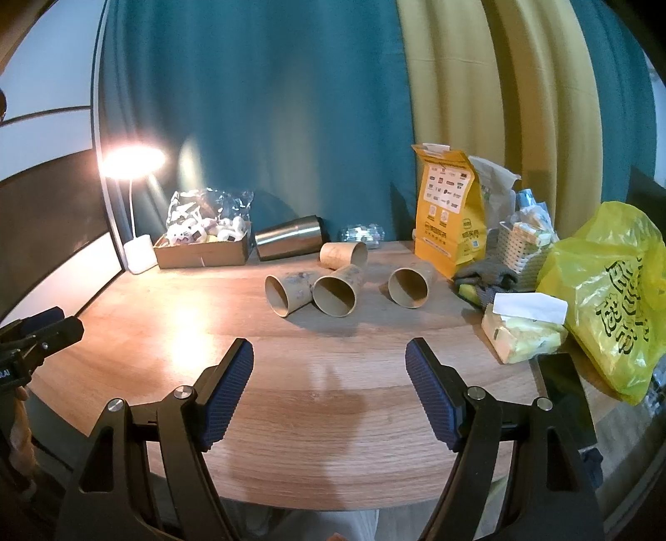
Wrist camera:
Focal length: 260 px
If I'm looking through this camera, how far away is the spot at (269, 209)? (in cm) 65 cm.
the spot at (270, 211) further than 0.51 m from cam Yes
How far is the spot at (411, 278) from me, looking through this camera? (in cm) I'd say 44 cm.
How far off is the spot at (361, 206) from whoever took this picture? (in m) It's roughly 0.63 m from the lens.
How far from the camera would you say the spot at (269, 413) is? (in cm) It's about 26 cm away.
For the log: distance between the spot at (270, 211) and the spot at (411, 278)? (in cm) Close to 40 cm.
